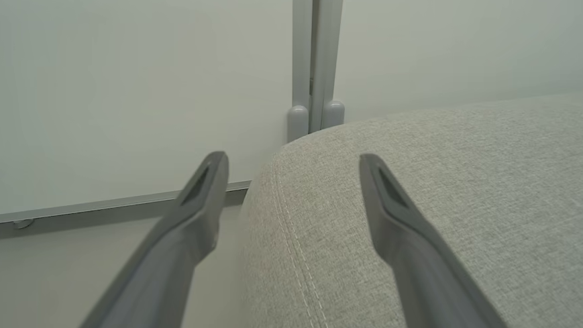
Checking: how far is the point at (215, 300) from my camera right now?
20.5 in
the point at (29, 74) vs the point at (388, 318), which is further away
the point at (29, 74)
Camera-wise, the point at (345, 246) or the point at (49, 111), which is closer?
the point at (345, 246)
